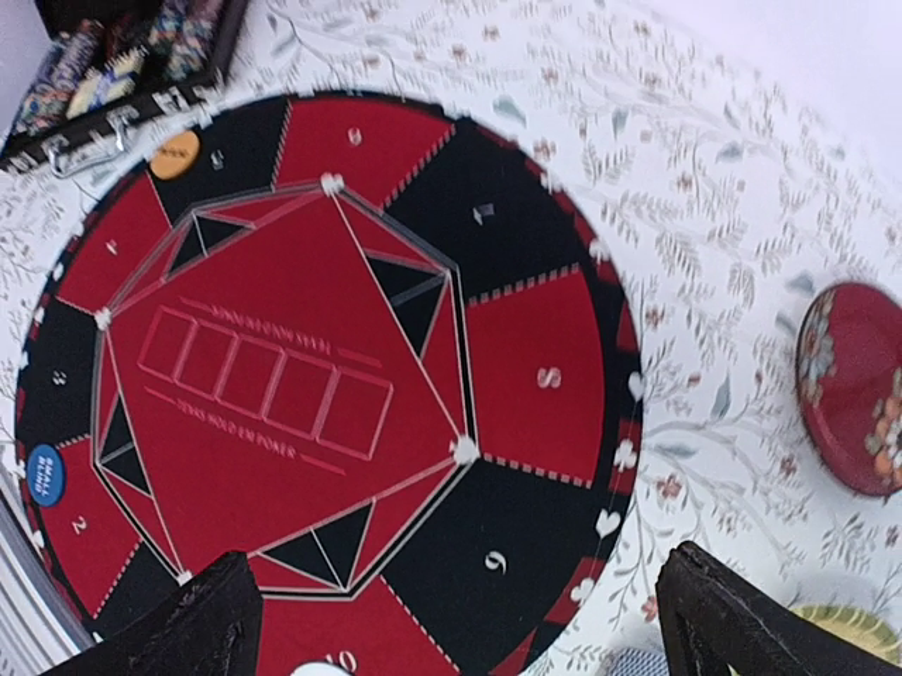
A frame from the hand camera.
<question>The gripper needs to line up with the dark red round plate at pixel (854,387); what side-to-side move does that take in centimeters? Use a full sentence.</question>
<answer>Lining my fingers up with the dark red round plate takes a sideways move of 28.5 cm right.</answer>
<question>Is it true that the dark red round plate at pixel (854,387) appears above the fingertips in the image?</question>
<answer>Yes.</answer>
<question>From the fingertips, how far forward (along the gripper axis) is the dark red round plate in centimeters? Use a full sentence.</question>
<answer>For the fingertips to be even with the dark red round plate, the arm must advance 15.4 cm.</answer>
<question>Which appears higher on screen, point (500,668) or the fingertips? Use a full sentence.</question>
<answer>The fingertips are higher in the photo.</answer>
